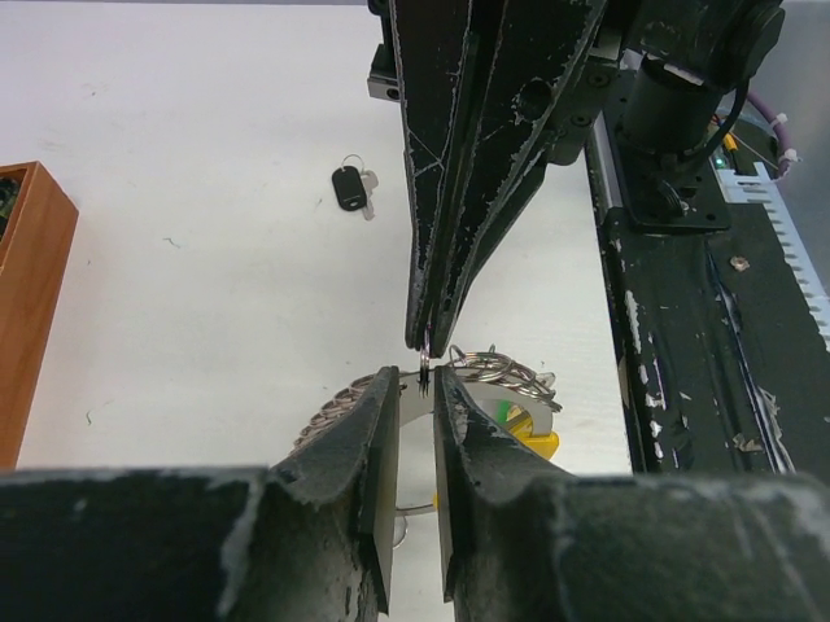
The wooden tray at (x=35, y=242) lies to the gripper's left.
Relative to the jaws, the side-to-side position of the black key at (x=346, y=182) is 5.4 centimeters to the left.
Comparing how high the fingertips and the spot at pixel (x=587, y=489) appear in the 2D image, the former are higher.
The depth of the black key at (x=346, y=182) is 39.1 centimeters.
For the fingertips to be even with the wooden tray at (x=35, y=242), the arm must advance 16.5 centimeters.
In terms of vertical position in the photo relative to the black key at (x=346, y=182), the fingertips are further down.
